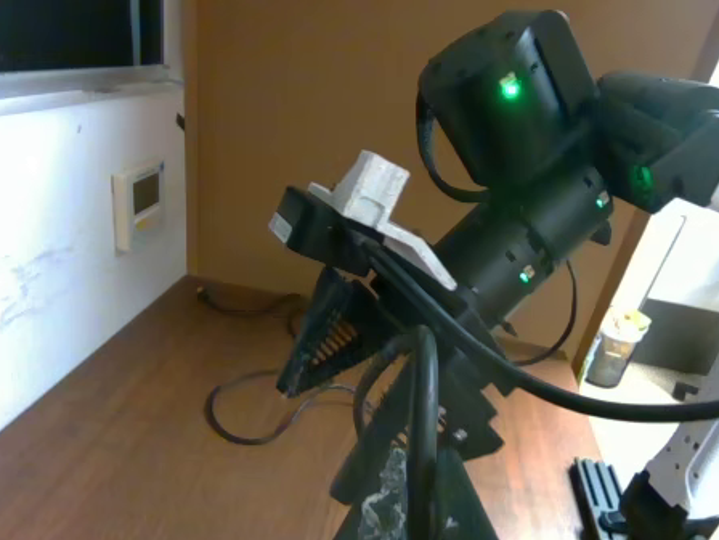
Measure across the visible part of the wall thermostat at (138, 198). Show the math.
Real size ≈ 13.4 cm
Endpoints: (138, 167), (138, 248)
Apparent size = 248 − 167 = 81 px
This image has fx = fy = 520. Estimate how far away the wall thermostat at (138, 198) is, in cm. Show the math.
Depth = focal length × real size ÷ apparent size = 520 × 13.4 ÷ 81 = 86.0 cm
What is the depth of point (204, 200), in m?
1.005
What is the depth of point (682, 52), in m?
0.818
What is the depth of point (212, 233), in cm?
103.4
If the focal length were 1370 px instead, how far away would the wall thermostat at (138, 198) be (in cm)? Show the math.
Depth = focal length × real size ÷ apparent size = 1370 × 13.4 ÷ 81 = 226.6 cm
